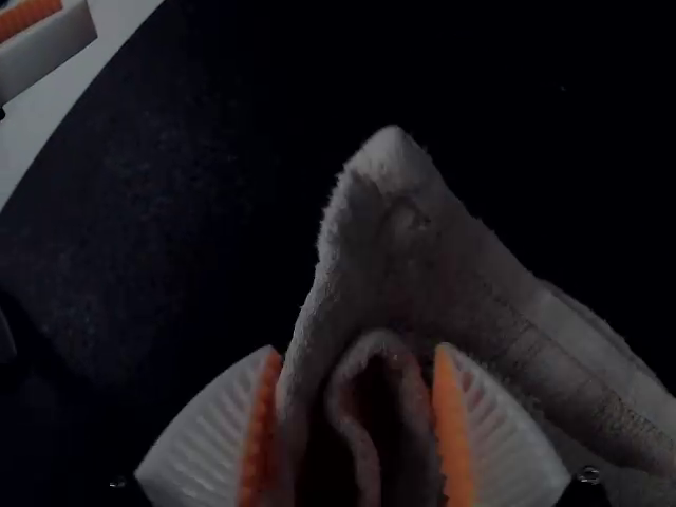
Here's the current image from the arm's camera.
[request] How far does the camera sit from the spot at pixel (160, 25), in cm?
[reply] 37.8 cm
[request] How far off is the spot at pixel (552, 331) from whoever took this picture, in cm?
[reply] 14.4 cm
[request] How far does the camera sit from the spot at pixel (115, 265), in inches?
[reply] 11.7 in
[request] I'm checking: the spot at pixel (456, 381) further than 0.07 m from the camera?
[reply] yes
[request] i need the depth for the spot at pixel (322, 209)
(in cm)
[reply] 24.1 cm
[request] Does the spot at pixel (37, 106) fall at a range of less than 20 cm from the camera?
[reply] no
